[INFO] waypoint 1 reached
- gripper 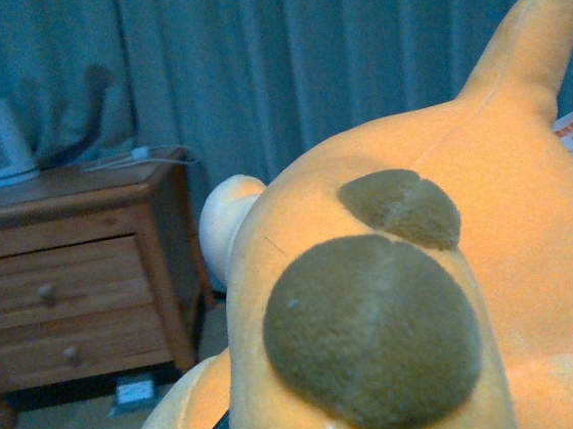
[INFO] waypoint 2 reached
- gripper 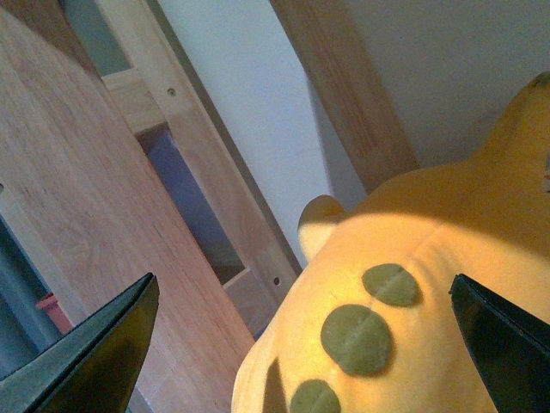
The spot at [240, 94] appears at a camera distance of 490 millimetres.
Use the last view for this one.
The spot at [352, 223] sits 173 millimetres from the camera.
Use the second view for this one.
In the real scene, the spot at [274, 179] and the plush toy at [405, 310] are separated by 419 millimetres, point to point.
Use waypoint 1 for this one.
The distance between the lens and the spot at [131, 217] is 786 millimetres.
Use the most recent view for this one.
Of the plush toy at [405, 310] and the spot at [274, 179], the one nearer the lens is the plush toy at [405, 310].
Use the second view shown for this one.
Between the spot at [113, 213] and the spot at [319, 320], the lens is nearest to the spot at [319, 320].
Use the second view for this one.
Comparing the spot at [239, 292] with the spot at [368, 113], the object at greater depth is the spot at [239, 292].
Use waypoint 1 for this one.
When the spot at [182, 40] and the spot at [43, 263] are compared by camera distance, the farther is the spot at [182, 40].
